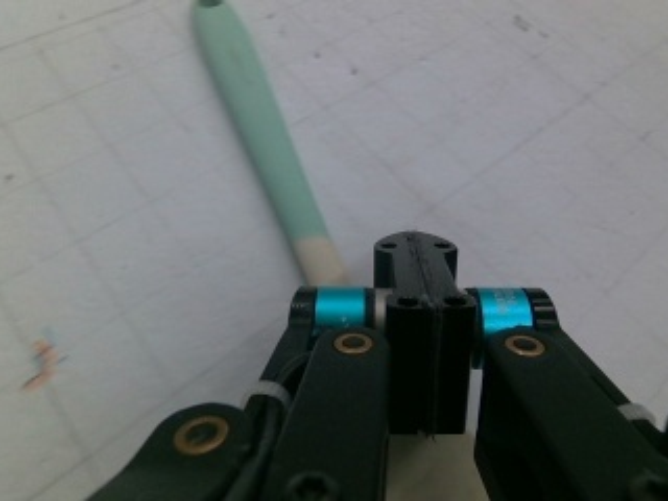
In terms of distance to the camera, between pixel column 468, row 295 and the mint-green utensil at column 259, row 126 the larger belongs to the mint-green utensil at column 259, row 126.
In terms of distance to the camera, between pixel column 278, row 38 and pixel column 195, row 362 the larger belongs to pixel column 278, row 38.
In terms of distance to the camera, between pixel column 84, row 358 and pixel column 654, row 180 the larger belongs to pixel column 654, row 180.
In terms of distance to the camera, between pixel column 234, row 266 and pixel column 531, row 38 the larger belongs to pixel column 531, row 38.
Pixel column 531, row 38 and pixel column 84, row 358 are 179 mm apart.
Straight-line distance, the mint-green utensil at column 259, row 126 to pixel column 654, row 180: 126 mm.
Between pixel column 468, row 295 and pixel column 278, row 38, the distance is 124 mm.
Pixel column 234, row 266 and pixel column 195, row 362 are 25 mm apart.
